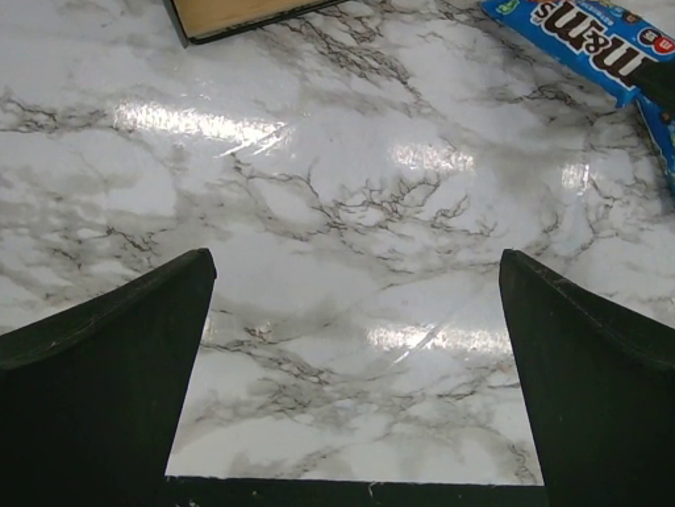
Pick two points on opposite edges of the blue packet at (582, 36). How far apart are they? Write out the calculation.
Actual size ≈ 4.9 cm
Opposite edges: (563, 63), (607, 2)
Size in the image = √((607 - 563)² + (63 - 2)²) = 75 px
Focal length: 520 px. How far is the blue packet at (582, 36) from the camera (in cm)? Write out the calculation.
Distance = focal length × actual size / size in the image = 520 × 4.9 / 75 = 34.0 cm
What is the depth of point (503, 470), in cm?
39.8
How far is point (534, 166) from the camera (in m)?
0.40
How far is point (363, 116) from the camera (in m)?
0.37
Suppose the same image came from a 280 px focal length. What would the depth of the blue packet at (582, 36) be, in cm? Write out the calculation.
Distance = focal length × actual size / size in the image = 280 × 4.9 / 75 = 18.3 cm
